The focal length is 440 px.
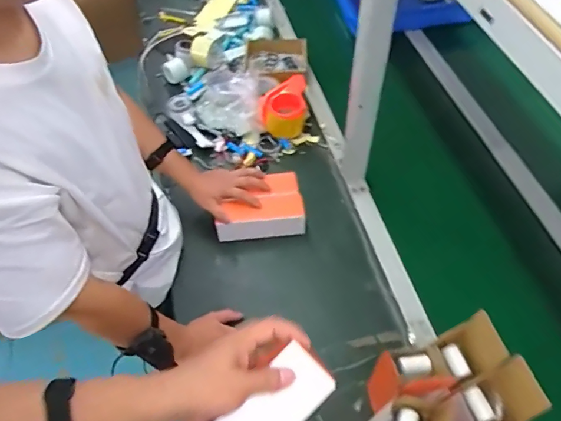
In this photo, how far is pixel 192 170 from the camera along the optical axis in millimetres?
889

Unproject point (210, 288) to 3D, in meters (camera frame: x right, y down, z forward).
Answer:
(-0.138, 0.152, 0.866)

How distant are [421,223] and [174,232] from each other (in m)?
0.627

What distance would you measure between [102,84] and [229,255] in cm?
43.9

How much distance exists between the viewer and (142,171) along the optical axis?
70.6cm

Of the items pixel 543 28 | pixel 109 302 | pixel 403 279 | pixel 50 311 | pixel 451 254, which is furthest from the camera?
pixel 451 254

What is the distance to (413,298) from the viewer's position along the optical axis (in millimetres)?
839

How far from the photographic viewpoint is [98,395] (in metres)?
0.400

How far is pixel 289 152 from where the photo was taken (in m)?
1.045

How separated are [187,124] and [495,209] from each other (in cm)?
77.0

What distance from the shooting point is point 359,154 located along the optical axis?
2.974 ft

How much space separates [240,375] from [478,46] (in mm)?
1173

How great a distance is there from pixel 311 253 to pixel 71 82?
54.5 centimetres

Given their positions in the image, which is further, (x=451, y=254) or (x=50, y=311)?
(x=451, y=254)

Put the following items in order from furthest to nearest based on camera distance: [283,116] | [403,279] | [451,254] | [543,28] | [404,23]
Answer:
1. [404,23]
2. [451,254]
3. [283,116]
4. [403,279]
5. [543,28]

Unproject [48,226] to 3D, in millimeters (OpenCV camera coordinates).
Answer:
(-254, 18, 475)

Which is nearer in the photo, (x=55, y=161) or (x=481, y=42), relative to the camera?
(x=55, y=161)

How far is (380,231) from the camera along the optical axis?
3.082 ft

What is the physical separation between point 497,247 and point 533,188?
17.3 centimetres

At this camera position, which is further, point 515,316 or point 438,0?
point 438,0

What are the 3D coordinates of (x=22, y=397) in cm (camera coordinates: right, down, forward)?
(-22.6, 16.3, 37.9)

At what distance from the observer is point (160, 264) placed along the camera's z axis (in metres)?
0.841

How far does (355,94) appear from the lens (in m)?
0.780
